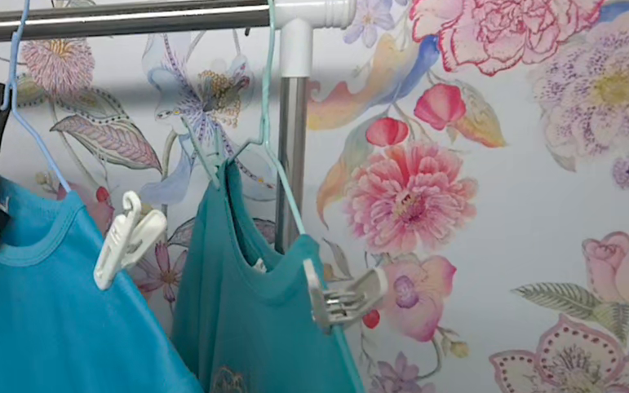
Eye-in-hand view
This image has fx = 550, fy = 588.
the pale clip at (343, 297) depth (from camera): 28.0 centimetres
more distant: the spot at pixel (157, 344) or the spot at pixel (224, 11): the spot at pixel (224, 11)
depth to the spot at pixel (575, 24): 61.1 centimetres
camera-to-spot at pixel (148, 188) distance: 65.4 centimetres
the spot at pixel (480, 110) depth (from camera): 63.1 centimetres
distance from camera to the spot at pixel (411, 221): 66.0 centimetres
the spot at pixel (232, 18) observed depth: 38.6 centimetres
d(the spot at pixel (224, 11), the pale clip at (343, 297)): 21.0 centimetres
